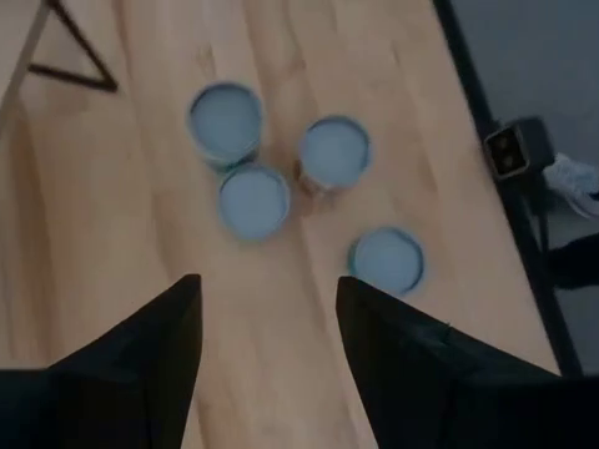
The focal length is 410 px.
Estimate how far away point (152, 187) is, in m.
0.41
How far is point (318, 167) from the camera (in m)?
0.35
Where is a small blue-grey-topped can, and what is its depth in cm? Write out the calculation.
Pixel: (226, 112)
Edge pixels: (213, 85), (242, 162)
Size in pixels = sqrt((242 - 213)^2 + (162 - 85)^2) = 82 px
Physical size: about 7.1 cm
Distance = focal length * physical size / size in pixels = 410 * 7.1 / 82 = 35.5 cm
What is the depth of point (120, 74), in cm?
43.0
